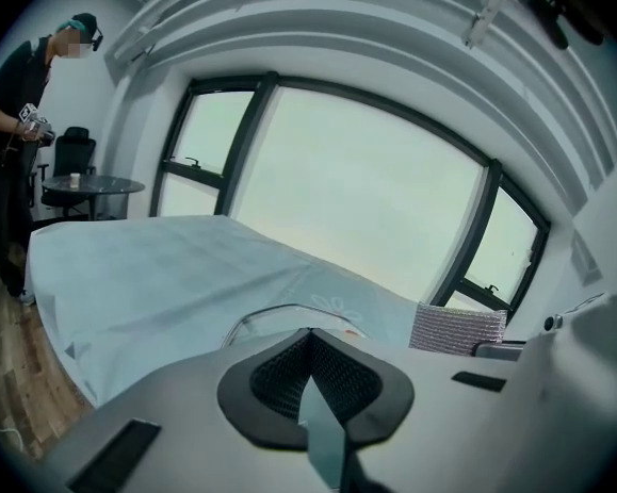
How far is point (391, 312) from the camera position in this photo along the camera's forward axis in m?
0.470

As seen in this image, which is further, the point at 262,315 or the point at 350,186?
the point at 350,186

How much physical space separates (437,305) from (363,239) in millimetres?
696

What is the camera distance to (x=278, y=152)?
1.030m

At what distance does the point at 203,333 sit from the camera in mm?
184

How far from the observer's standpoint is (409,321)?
0.451 metres

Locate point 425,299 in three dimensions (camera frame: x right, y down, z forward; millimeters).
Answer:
(858, 390, 988)

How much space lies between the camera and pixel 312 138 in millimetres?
966

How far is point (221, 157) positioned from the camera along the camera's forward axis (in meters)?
1.121

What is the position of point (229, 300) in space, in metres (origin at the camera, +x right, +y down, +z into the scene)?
(-0.145, 0.100, 0.270)

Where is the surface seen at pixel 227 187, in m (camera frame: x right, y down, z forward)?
(-0.578, -0.420, 1.042)

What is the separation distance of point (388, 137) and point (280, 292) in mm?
1120

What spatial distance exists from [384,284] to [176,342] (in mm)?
1138

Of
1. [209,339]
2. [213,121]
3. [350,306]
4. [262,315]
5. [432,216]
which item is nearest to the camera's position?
[209,339]

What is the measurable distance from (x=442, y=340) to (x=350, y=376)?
6.96 inches

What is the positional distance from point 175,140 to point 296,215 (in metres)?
1.492

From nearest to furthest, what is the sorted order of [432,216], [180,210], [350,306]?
1. [350,306]
2. [432,216]
3. [180,210]

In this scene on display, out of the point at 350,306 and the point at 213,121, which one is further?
the point at 213,121

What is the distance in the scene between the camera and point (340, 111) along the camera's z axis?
891 mm

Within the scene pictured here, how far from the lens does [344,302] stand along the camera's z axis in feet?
1.404

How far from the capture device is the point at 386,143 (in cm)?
87.4

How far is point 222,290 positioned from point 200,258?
0.441 feet

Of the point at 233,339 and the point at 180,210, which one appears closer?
the point at 233,339
